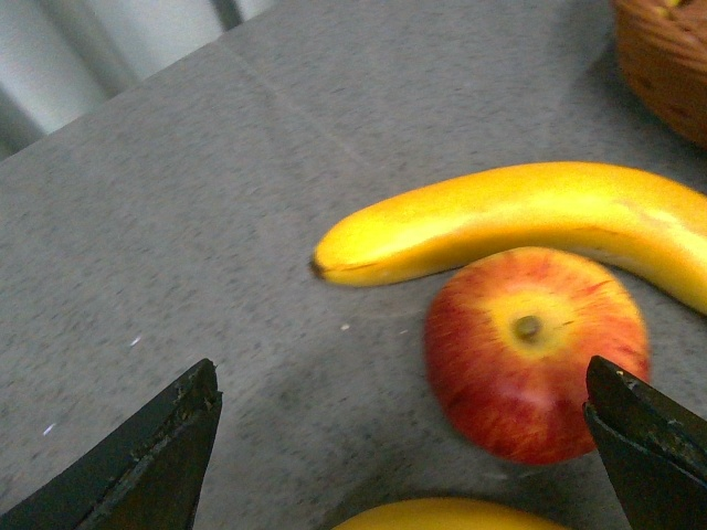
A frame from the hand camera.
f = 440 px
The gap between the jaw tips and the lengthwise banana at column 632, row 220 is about 134 mm.
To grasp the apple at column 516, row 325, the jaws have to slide right.
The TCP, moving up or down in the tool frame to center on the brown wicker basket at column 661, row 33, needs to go 64 mm up.
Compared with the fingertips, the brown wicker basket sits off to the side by 130 mm to the right.
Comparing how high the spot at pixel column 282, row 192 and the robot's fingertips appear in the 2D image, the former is higher.
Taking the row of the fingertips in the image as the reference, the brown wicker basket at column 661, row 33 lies above it.
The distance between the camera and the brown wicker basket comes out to 197 mm.
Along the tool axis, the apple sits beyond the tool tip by 29 mm.
